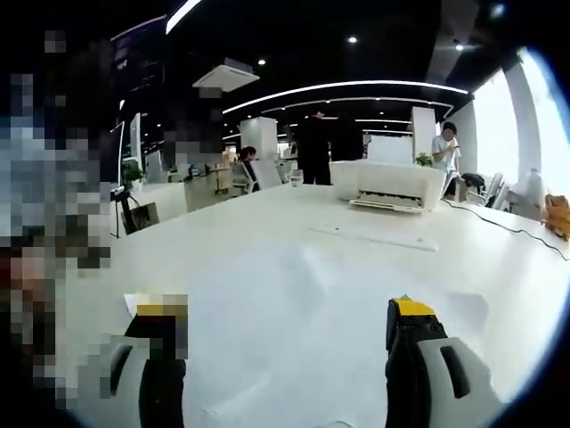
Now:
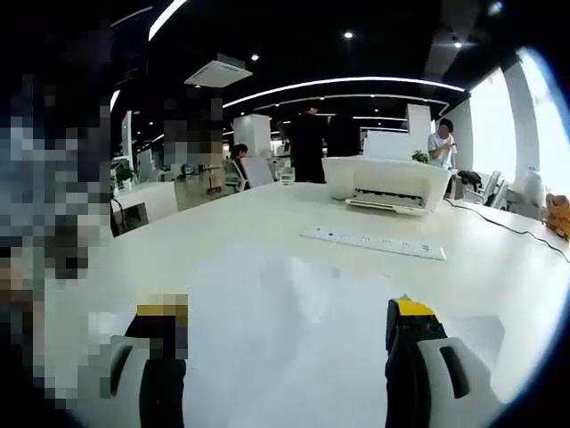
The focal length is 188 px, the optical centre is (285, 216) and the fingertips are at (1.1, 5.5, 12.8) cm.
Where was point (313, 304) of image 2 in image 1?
[318, 294]
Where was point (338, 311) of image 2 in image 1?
[342, 300]
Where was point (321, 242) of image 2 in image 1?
[327, 237]
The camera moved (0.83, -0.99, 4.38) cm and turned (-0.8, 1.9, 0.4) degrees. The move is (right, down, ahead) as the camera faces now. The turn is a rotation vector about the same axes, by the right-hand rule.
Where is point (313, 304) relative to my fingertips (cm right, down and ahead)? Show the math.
Same point in image 1: (318, 294)
Lens distortion: too large to triangulate
Estimated depth: about 19.8 cm
Right of the camera: about 3.3 cm
Down from the camera: about 10.2 cm
From the fingertips = (right, down, depth) - fingertips = (3.3, 10.2, 19.8) - (1.1, 5.5, 12.8) = (2.2, 4.7, 7.0) cm
Between the fingers? no
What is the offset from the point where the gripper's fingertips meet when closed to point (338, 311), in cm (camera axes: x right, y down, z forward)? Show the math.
Same point in image 1: (342, 300)
Lens distortion: too large to triangulate
Estimated depth: about 18.2 cm
Right of the camera: about 5.9 cm
Down from the camera: about 10.5 cm
From the fingertips = (right, down, depth) - fingertips = (5.9, 10.5, 18.2) - (1.1, 5.5, 12.8) = (4.8, 5.0, 5.4) cm
Between the fingers? no
